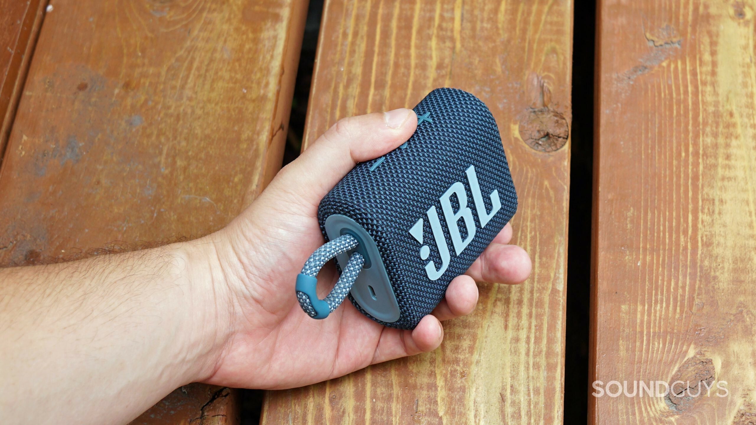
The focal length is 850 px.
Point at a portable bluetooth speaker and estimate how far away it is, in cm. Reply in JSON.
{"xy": [414, 215], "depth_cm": 34.4}
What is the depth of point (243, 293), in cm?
38.2
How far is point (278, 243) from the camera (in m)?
0.376
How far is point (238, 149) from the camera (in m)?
0.427
